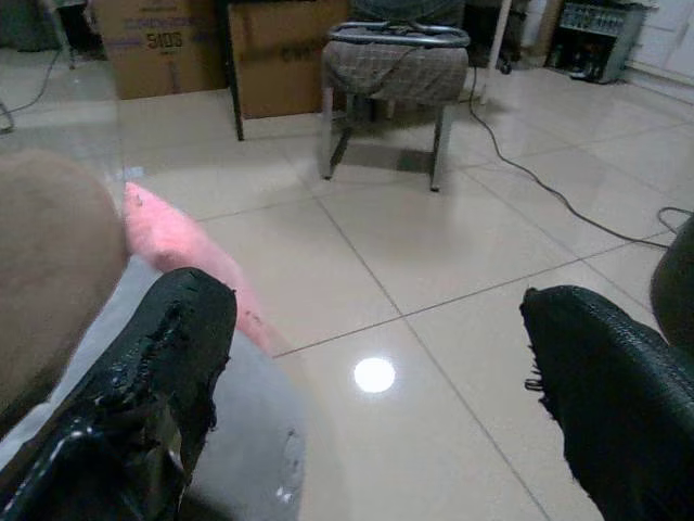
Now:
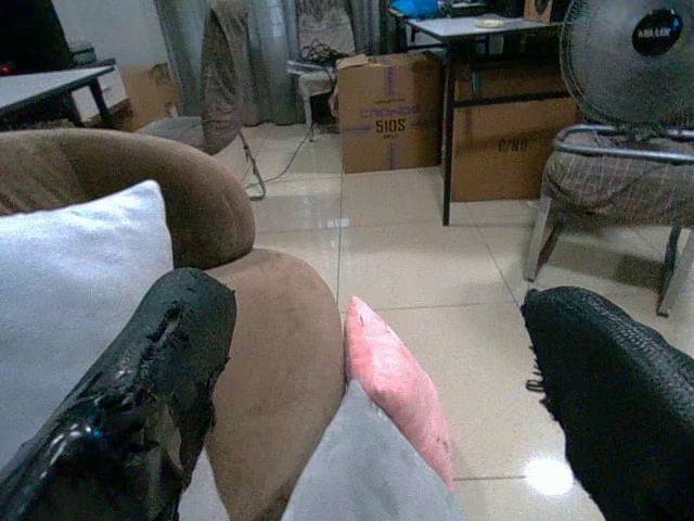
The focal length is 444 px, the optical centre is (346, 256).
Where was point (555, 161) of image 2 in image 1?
[331, 49]
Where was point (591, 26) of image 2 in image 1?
out of view
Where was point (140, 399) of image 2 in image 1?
on the gripper
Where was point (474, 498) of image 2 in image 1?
[293, 366]
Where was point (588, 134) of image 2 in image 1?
[358, 29]
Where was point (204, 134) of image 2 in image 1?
out of view
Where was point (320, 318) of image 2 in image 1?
[81, 199]
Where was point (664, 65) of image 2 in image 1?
out of view
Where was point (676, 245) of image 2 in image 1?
[440, 137]
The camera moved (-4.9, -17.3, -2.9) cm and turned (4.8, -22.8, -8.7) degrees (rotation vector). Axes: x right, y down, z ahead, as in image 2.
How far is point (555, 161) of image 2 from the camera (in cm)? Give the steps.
Match in image 1: (331, 49)
Lens distortion: small
With the camera's turn undone = (331, 49) rotated by (-4.8, 22.8, 8.7) degrees = (543, 92)
Disparity in y = 92 − 161 = -69 px
Pixels from centre = 92 − 256 = -164 px
Depth = (focal length × move down − pixels from centre × move ahead) / disparity = (444 × (-17.3) − (-164) × (-2.9)) / (-69) = (-7681.2 − 475.6) / (-69) = -8156.8 / (-69) = 118.2 cm
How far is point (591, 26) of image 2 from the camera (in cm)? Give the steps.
Match in image 1: out of view, so can't triangulate
Depth ≈ 112.2 cm
